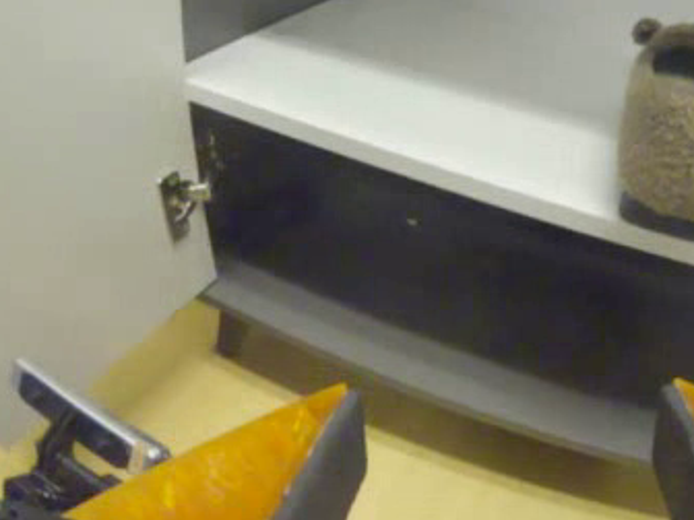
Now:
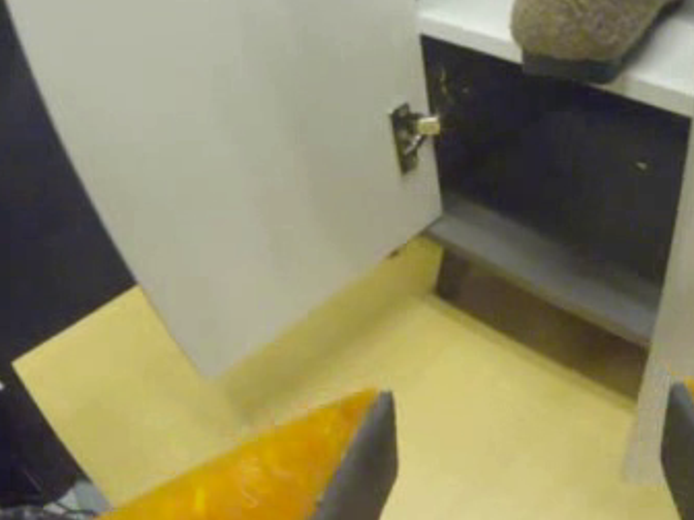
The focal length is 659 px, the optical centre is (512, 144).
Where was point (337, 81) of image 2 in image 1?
[109, 150]
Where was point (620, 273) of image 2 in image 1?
[397, 332]
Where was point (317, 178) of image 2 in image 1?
[93, 252]
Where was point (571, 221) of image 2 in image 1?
[342, 281]
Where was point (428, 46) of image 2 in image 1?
[199, 114]
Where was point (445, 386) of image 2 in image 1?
hidden
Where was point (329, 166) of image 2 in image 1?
[104, 239]
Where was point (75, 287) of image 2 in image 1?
out of view
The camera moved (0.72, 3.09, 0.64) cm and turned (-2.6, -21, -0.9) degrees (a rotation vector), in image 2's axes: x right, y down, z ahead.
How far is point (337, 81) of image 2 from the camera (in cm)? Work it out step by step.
Same point in image 1: (109, 150)
Lens distortion: too large to triangulate
Depth by eye ≈ 40.3 cm
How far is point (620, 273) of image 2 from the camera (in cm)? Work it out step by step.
Same point in image 1: (397, 332)
Lens distortion: too large to triangulate
Depth by eye ≈ 46.8 cm
